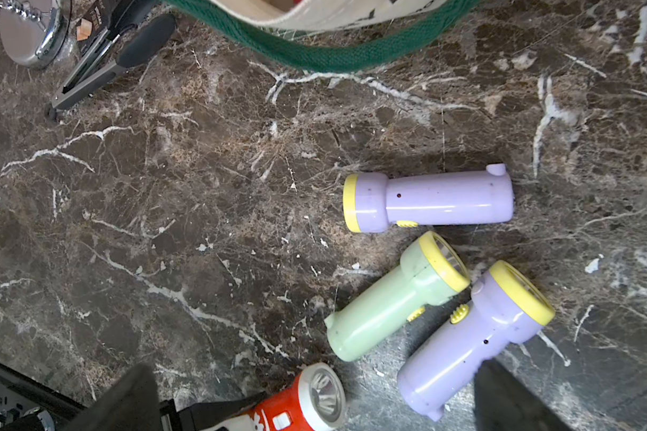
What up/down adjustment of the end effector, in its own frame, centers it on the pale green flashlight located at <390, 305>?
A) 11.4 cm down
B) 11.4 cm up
A
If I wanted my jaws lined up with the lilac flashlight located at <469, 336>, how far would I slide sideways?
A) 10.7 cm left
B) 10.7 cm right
B
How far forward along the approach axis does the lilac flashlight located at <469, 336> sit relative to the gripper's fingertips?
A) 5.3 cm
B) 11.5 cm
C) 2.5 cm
B
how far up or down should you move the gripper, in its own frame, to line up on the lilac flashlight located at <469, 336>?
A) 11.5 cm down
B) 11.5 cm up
A
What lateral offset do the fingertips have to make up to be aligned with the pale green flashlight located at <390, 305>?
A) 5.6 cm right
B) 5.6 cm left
A
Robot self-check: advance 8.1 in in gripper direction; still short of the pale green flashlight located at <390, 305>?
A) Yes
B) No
B
